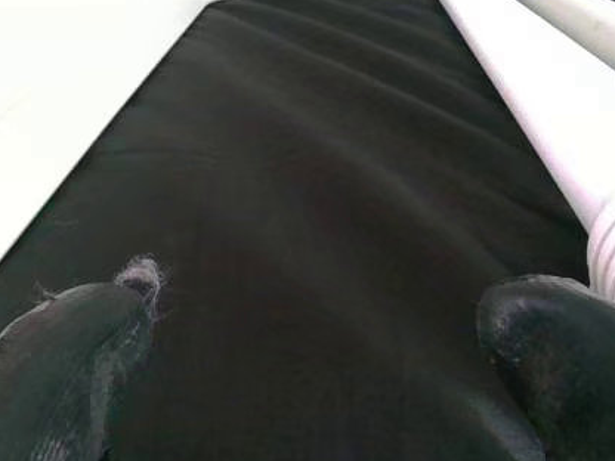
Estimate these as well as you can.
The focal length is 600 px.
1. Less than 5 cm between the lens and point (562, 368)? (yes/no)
No
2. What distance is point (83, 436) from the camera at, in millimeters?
Around 67 mm
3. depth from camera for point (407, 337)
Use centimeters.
Around 16.4 cm
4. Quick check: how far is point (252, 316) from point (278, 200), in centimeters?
Around 6.2 cm
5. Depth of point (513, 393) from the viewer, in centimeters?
Around 9.3 cm
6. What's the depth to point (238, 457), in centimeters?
Around 13.5 cm
